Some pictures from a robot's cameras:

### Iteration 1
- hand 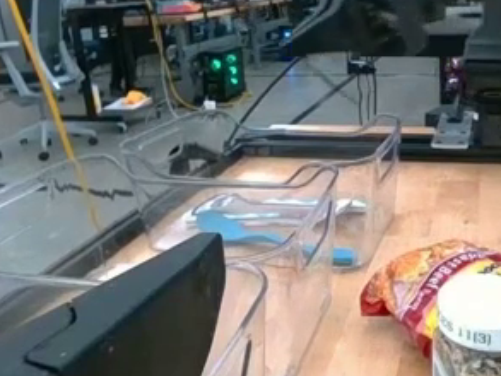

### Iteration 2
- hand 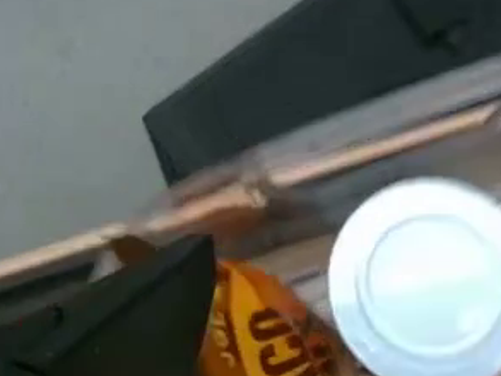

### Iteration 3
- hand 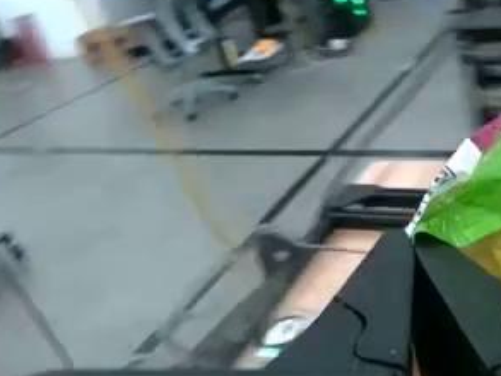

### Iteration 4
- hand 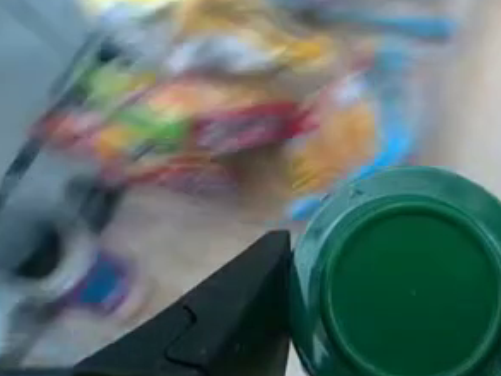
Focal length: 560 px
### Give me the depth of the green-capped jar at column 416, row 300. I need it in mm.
81 mm

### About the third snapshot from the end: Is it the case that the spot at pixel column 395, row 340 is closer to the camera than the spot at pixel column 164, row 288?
no

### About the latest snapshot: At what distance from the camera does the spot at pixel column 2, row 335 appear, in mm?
328 mm

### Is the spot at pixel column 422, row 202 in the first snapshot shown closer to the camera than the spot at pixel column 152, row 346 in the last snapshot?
no

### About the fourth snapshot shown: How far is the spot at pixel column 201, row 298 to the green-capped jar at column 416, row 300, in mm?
31 mm

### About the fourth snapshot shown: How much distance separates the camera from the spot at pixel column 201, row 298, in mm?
79 mm

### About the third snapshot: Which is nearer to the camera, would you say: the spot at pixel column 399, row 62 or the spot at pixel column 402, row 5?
the spot at pixel column 399, row 62

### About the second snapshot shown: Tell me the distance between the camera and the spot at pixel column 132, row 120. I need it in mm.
1230 mm

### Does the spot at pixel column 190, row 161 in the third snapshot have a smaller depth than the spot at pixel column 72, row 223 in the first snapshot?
no

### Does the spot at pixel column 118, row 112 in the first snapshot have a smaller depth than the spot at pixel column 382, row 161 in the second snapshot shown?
no

